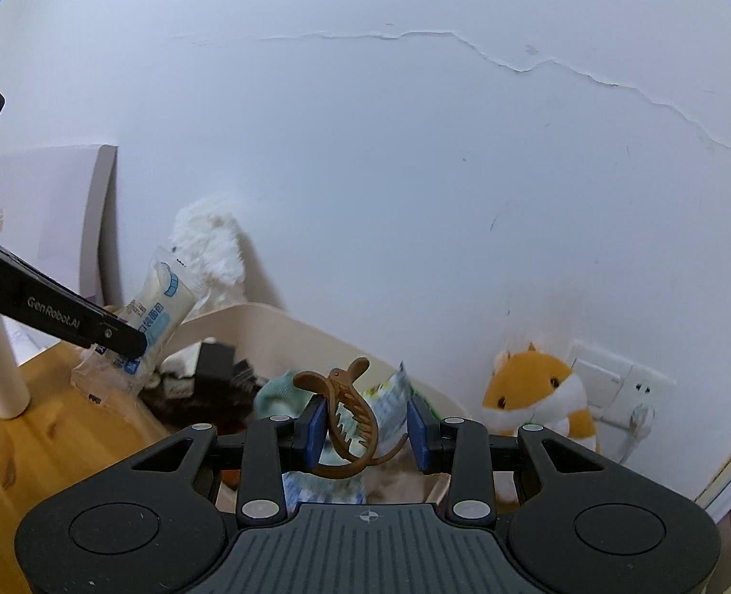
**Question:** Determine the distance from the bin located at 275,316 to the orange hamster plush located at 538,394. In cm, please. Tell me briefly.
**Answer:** About 28.1 centimeters apart.

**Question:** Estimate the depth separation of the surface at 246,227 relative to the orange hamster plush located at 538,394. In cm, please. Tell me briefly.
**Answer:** About 13.8 centimeters.

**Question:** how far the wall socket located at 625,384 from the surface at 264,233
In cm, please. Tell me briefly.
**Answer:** approx 47.6 centimeters

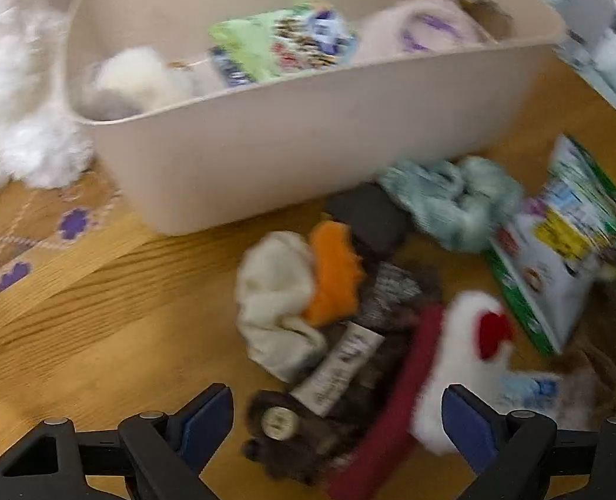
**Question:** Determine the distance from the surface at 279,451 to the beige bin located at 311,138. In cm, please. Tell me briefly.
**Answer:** About 15.5 centimeters apart.

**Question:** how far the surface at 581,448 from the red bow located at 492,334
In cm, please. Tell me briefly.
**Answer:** approx 10.3 centimeters

